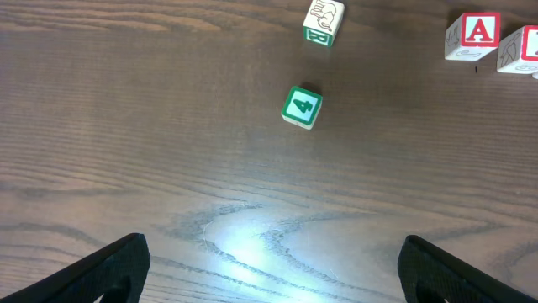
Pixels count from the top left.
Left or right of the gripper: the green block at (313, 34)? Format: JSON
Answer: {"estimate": "right"}
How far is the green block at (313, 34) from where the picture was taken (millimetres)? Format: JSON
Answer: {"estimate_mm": 263}
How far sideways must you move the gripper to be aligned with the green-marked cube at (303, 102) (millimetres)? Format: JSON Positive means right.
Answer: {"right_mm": 30}
